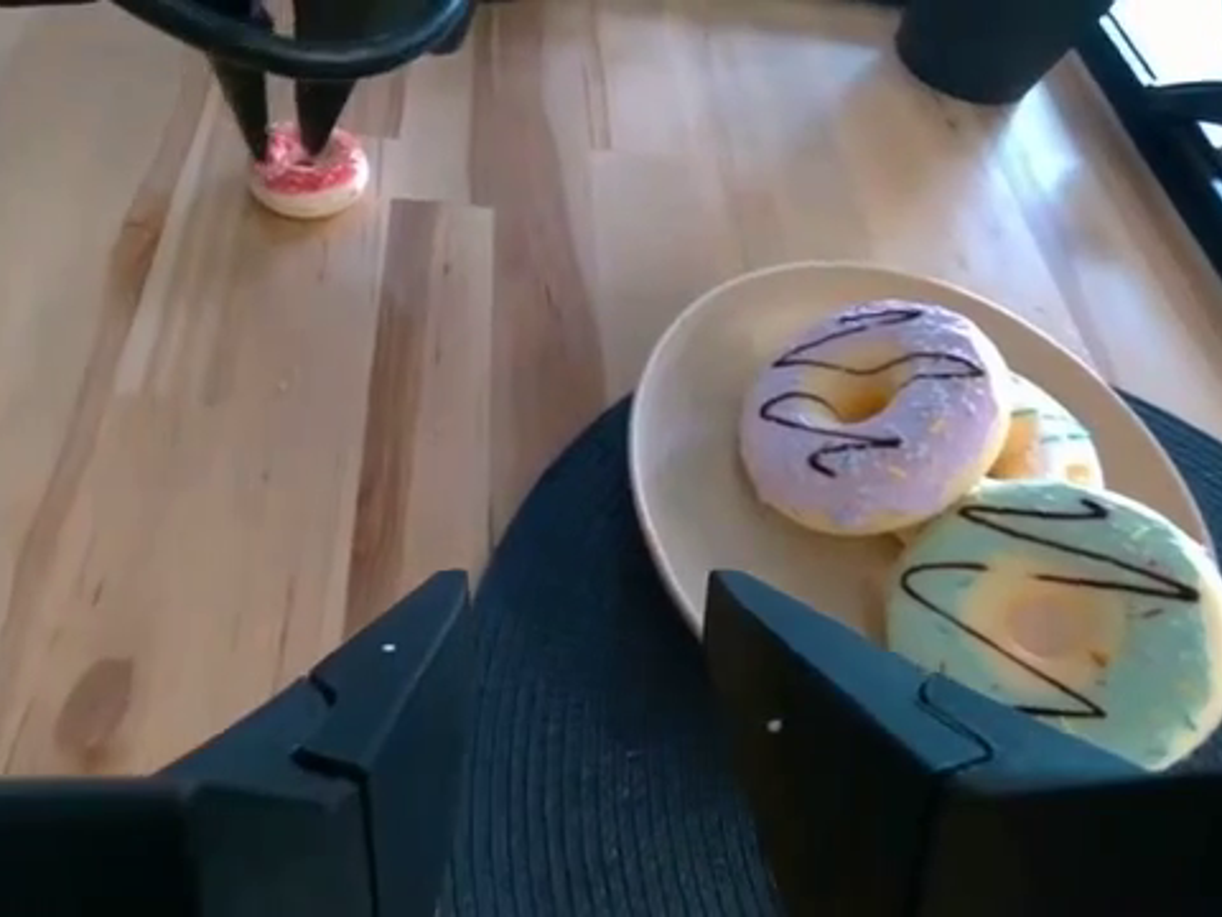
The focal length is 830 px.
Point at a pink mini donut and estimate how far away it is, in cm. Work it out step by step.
Pixel: (301, 187)
Opposite edges: (252, 164), (368, 181)
Span in the image = √((368 - 252)² + (181 - 164)²) = 117 px
Real span ≈ 4.7 cm
Depth = focal length × real span / span in the image = 830 × 4.7 / 117 = 33.3 cm
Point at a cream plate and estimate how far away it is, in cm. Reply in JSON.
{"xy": [709, 523], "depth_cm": 27.9}
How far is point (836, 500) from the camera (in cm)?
24.8
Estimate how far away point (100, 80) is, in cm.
37.5
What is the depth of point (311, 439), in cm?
28.8
